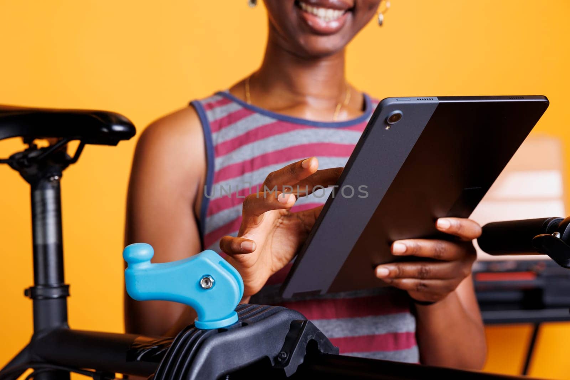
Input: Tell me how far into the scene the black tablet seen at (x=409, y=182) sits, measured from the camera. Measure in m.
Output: It's about 0.848 meters away.
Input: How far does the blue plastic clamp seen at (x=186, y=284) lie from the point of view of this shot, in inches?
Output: The depth is 27.0 inches.
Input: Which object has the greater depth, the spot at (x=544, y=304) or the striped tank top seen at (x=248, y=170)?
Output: The spot at (x=544, y=304) is more distant.
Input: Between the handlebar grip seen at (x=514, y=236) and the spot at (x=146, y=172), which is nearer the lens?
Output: The handlebar grip seen at (x=514, y=236) is closest.
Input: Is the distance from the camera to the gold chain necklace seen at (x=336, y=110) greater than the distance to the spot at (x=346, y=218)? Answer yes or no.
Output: Yes.
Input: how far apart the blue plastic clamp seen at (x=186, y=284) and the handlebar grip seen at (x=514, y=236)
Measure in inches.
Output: 11.8 inches or so.
